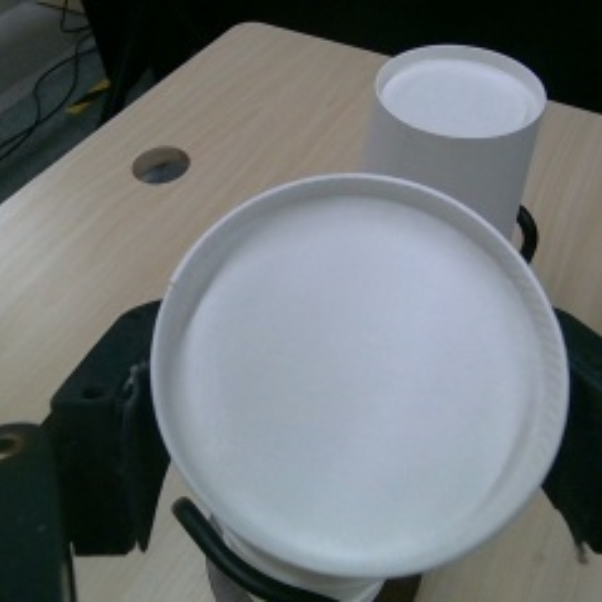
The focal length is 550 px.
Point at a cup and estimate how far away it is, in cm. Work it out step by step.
Pixel: (460, 99)
Edges: (373, 113), (529, 151)
Apparent span = √((529 - 373)² + (151 - 113)²) = 161 px
Actual span ≈ 4.9 cm
Distance = focal length · actual span / apparent span = 550 · 4.9 / 161 = 16.7 cm
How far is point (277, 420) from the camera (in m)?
0.071
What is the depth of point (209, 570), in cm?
25.9
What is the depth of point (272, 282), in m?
0.077
